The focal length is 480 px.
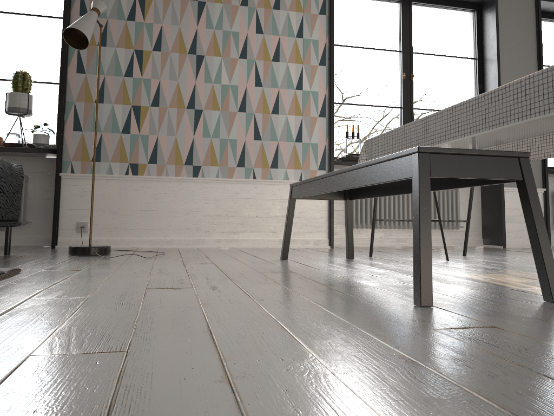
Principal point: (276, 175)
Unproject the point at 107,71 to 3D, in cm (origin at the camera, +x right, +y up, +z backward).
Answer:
(-142, 87, -403)

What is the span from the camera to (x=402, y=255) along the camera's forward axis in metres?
3.37

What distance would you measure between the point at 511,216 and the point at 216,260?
11.0 feet

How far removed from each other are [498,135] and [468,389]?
7.91 ft

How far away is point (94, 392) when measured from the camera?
2.07 feet

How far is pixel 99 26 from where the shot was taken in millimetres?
3264

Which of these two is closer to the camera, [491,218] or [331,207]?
[331,207]

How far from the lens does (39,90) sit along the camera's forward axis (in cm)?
3294

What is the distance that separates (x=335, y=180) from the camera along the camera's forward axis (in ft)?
6.97

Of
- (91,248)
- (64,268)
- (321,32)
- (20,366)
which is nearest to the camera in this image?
(20,366)

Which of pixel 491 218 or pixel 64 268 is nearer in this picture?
pixel 64 268

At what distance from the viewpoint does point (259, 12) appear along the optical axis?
4380 millimetres

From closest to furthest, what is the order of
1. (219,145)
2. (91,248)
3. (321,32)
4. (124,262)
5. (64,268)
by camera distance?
(64,268) → (124,262) → (91,248) → (219,145) → (321,32)

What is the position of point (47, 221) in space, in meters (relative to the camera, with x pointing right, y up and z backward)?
(-1.96, -0.40, -4.08)

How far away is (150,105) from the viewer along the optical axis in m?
4.08

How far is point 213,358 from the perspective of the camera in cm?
81

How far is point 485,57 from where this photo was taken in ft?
16.6

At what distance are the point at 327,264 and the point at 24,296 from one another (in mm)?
1575

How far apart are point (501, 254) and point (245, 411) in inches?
139

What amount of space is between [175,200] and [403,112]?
243 centimetres

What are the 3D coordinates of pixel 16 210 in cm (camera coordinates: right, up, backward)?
(-157, -22, -289)

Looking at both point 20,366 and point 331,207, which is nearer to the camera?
point 20,366

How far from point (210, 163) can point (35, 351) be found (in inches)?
132
